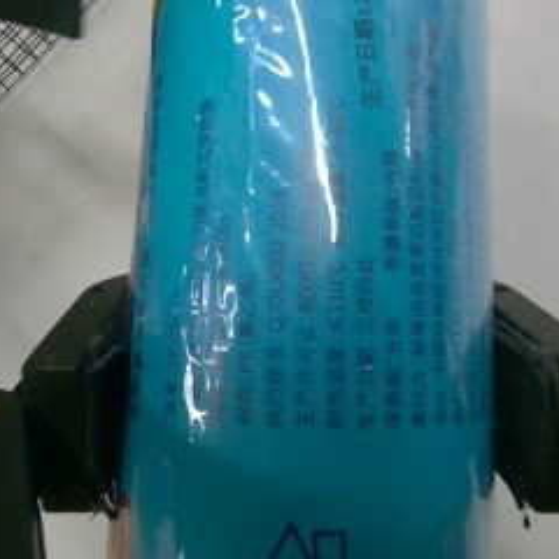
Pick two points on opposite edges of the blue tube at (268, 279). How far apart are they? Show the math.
Physical size ≈ 5.1 cm
Edges: (133, 279), (490, 279)
Size in pixels = 490 − 133 = 357 px
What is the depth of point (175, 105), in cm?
7.1
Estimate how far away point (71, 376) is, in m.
0.067
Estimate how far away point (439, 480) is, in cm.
6.5
